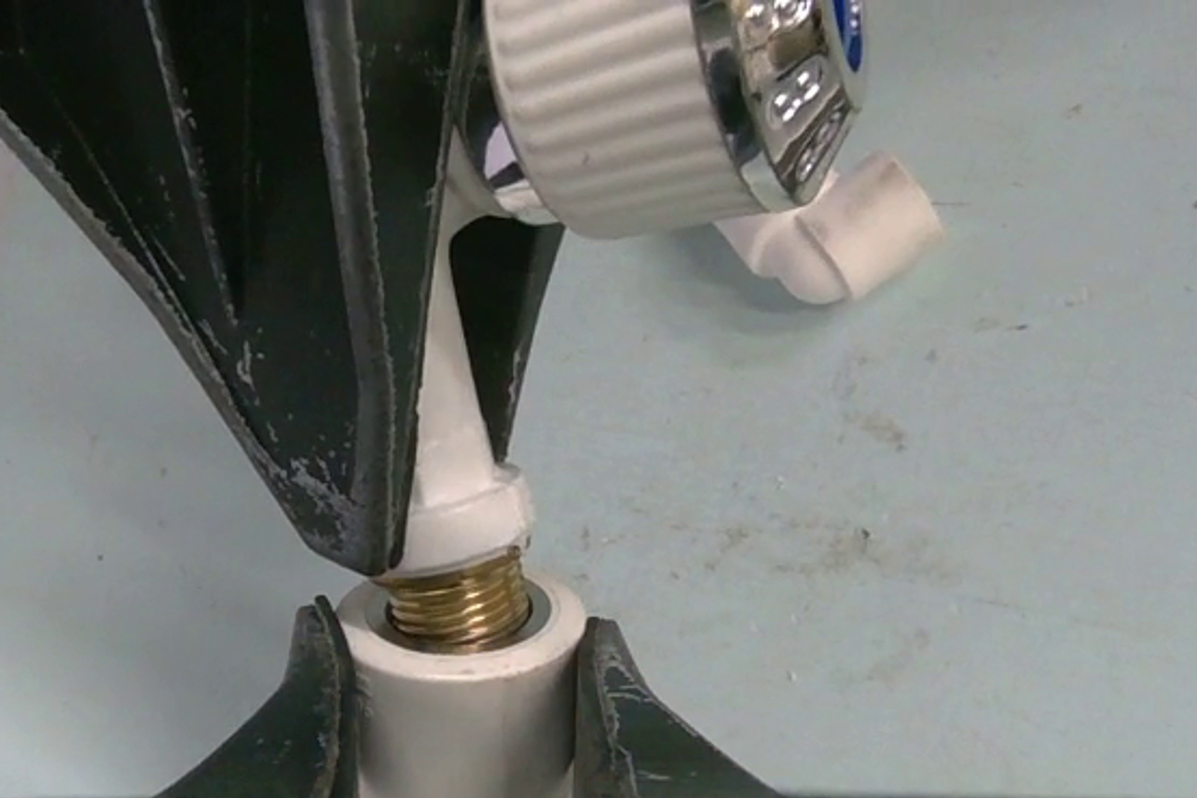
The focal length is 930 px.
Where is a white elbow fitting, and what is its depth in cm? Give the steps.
Location: (833, 246)
Edge pixels: (757, 274), (929, 199)
Size in the image = √((929 − 757)² + (274 − 199)²) = 188 px
Actual size ≈ 5.3 cm
Distance = focal length × actual size / size in the image = 930 × 5.3 / 188 = 26.2 cm
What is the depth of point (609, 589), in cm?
33.4
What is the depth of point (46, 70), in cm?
10.7
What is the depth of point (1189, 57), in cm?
25.5
